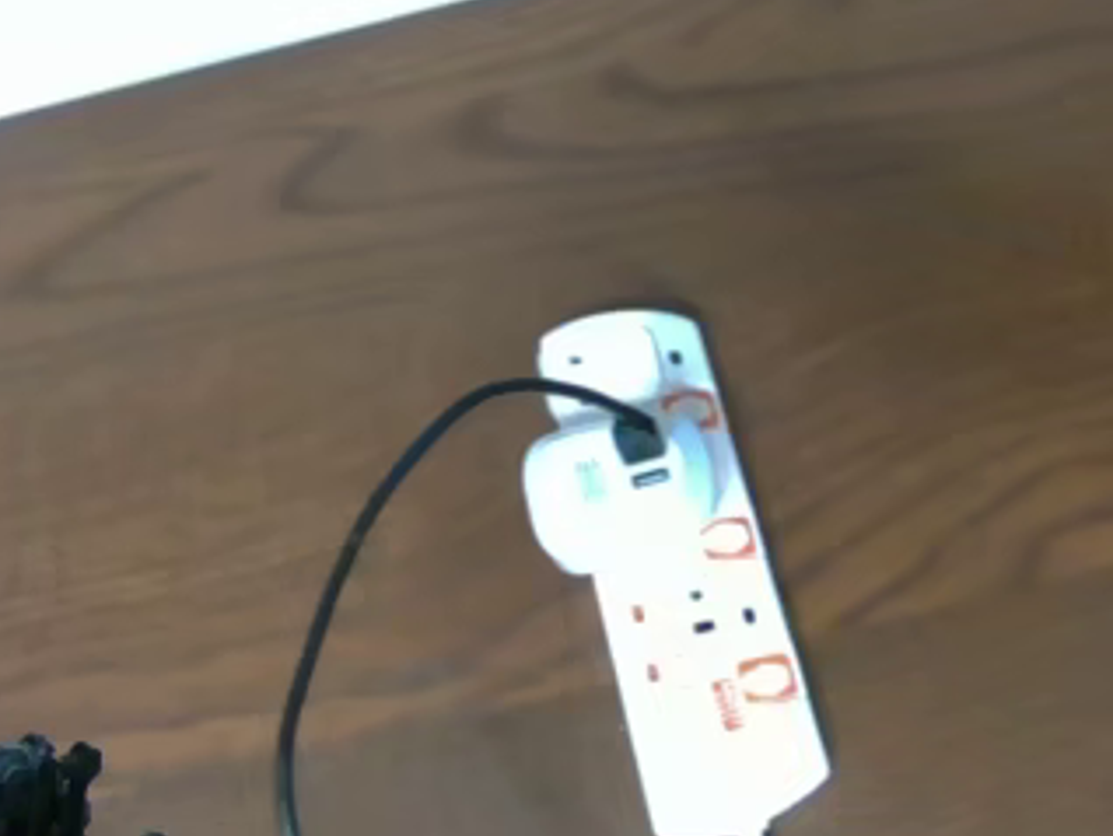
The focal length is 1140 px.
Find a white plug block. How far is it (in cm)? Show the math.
Position in the image: (729, 746)
Edges: (599, 596), (763, 548)
Size in the image = √((763 - 599)² + (596 - 548)²) = 171 px
Actual size ≈ 6.5 cm
Distance = focal length × actual size / size in the image = 1140 × 6.5 / 171 = 43.3 cm
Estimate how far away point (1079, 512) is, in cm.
45.2
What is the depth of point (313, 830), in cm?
43.3
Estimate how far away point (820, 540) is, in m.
0.458
